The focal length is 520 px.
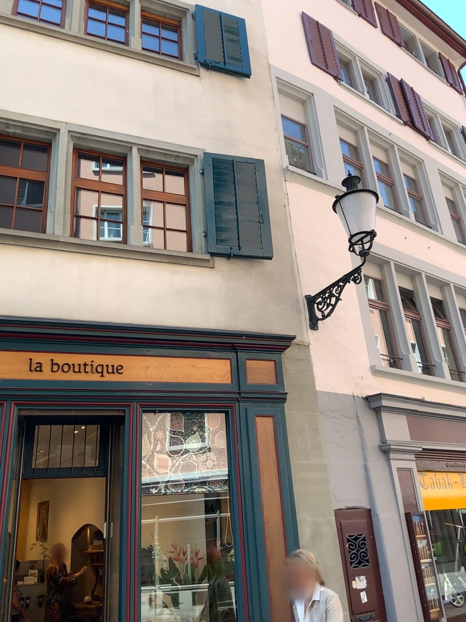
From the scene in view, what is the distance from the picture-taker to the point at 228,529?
4.69 metres

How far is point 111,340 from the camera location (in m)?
4.75

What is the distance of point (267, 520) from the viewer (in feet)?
15.2

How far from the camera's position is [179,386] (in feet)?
15.9

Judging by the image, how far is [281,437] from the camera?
497 centimetres

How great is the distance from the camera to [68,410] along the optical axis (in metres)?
4.48

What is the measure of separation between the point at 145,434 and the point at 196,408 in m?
0.54

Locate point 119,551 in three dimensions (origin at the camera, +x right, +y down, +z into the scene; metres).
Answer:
(-0.94, 1.97, 4.22)

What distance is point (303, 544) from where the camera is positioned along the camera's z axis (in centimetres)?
480

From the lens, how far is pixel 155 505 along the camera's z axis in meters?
4.62

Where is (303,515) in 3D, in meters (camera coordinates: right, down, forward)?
(0.66, 1.94, 4.90)

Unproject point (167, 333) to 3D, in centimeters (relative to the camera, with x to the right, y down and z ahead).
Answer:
(-63, 22, 492)

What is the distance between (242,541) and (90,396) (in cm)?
184

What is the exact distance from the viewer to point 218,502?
4777mm
